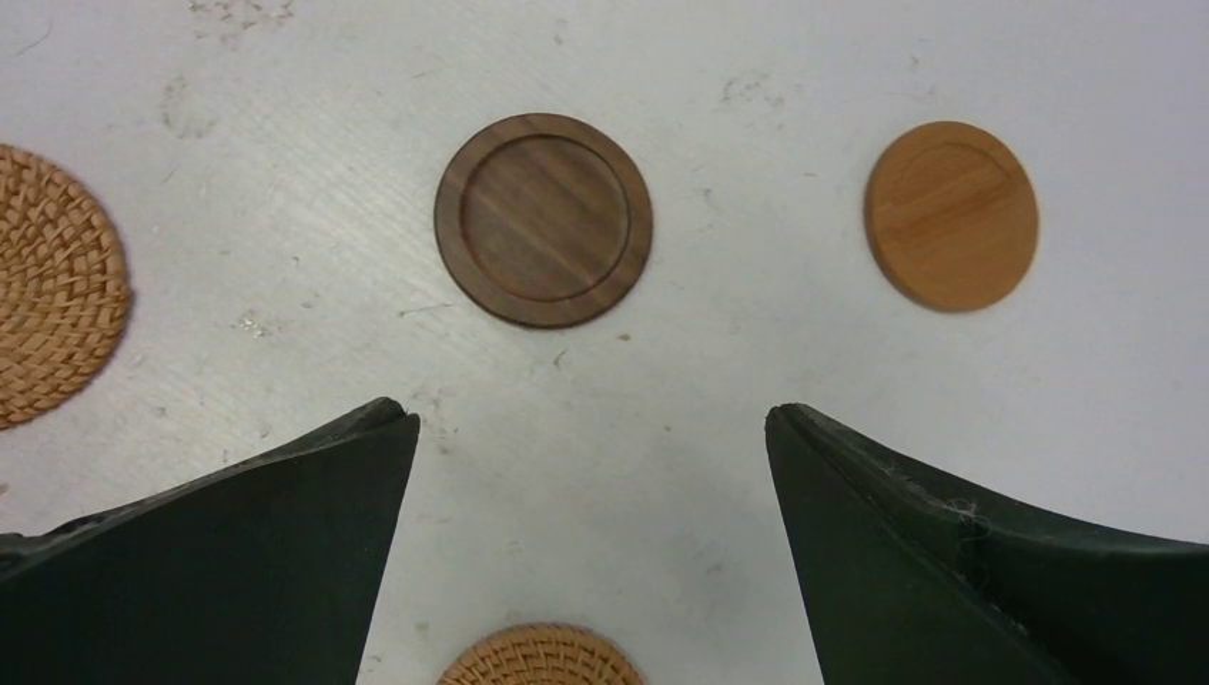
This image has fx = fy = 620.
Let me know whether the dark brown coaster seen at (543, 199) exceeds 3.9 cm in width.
yes
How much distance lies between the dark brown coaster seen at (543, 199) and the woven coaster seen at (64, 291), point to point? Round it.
18 cm
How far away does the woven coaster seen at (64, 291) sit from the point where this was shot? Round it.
22 cm
